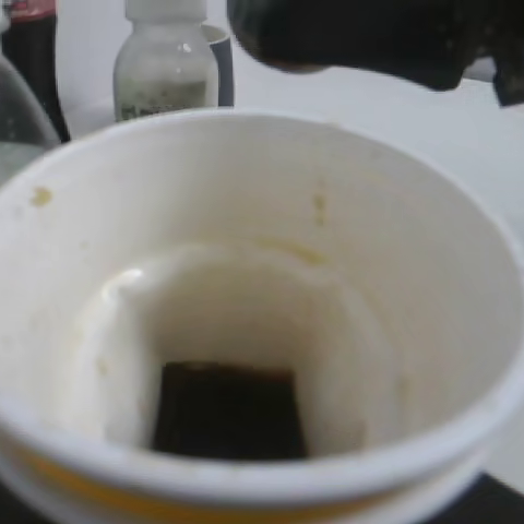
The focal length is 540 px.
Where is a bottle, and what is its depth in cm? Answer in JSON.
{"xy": [166, 70], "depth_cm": 26.0}
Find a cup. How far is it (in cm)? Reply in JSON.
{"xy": [413, 368], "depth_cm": 8.2}
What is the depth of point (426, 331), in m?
0.080
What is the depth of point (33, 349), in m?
0.075
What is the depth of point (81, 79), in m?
0.475
